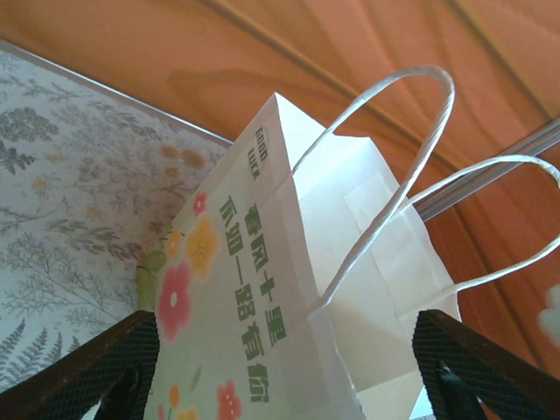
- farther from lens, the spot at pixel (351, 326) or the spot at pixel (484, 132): the spot at pixel (484, 132)
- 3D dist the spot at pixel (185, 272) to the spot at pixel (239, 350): 10 centimetres
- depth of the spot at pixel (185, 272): 28 centimetres
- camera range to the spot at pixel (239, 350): 21 centimetres
